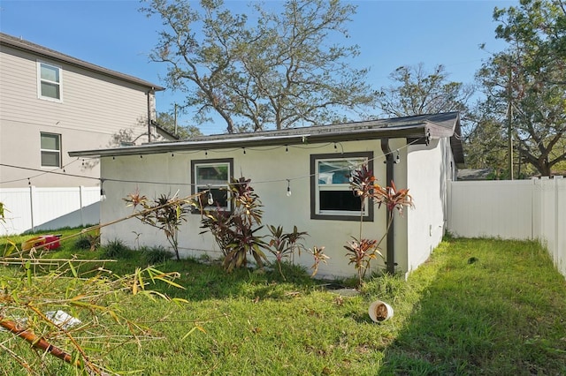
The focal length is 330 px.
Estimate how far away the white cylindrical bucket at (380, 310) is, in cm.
405.1
